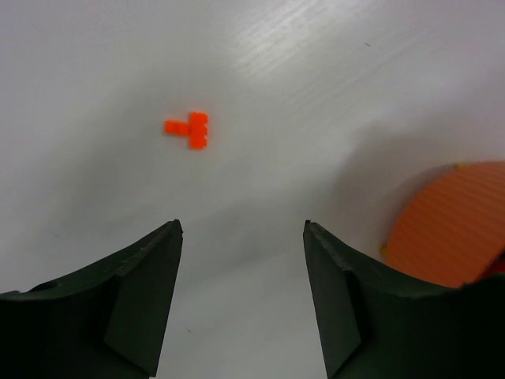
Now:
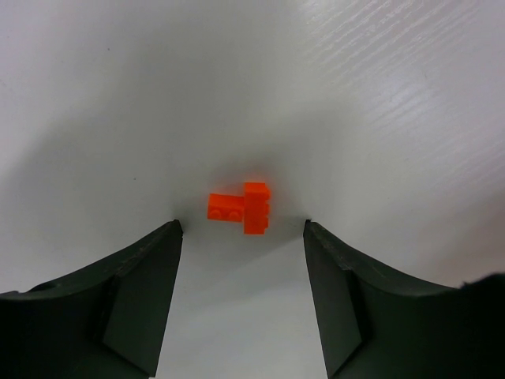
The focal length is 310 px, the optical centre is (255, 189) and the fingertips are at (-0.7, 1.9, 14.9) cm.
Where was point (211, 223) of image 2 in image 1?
[165, 139]
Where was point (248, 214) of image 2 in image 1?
[191, 133]
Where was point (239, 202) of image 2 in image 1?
[186, 126]
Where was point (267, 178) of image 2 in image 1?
[205, 110]
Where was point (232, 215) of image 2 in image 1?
[181, 134]
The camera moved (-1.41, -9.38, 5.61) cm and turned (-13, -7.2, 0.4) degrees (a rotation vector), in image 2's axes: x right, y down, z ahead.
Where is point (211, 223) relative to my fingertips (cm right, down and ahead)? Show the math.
In image 1: (165, 139)
Lens distortion: small
Without the rotation = (165, 139) rotated by (13, 7.2, -0.4) degrees = (201, 66)
Shift in y = 66 - 223 = -157 px
Pixels from centre = 66 - 189 = -123 px
Depth = (focal length * move down - pixels from centre * move ahead) / shift = (310 * (-9.38) - (-123) * 5.61) / (-157) = (-2907.8 - (-690.03)) / (-157) = -2217.77 / (-157) = 14.1 cm
Right of the camera = (x - centre x) * depth / focal length = (211 - 255) * 14.1 / 310 = -2.0 cm
Down from the camera = (y - centre y) * depth / focal length = (223 - 189) * 14.1 / 310 = 1.5 cm
Offset = (right, down, depth) - fingertips = (-2.0, 1.5, 14.1) - (-0.7, 1.9, 14.9) = (-1.3, -0.4, -0.8) cm
Between the fingers? yes
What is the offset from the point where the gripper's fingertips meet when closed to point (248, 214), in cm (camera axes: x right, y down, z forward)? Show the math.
In image 1: (191, 133)
Lens distortion: small
Without the rotation = (191, 133) rotated by (13, 7.2, -0.4) degrees = (227, 58)
Shift in y = 58 - 214 = -156 px
Pixels from centre = 58 - 189 = -131 px
Depth = (focal length * move down - pixels from centre * move ahead) / shift = (310 * (-9.38) - (-131) * 5.61) / (-156) = (-2907.8 - (-734.91)) / (-156) = -2172.89 / (-156) = 13.9 cm
Right of the camera = (x - centre x) * depth / focal length = (248 - 255) * 13.9 / 310 = -0.3 cm
Down from the camera = (y - centre y) * depth / focal length = (214 - 189) * 13.9 / 310 = 1.1 cm
Offset = (right, down, depth) - fingertips = (-0.3, 1.1, 13.9) - (-0.7, 1.9, 14.9) = (0.4, -0.8, -1.0) cm
Between the fingers? maybe
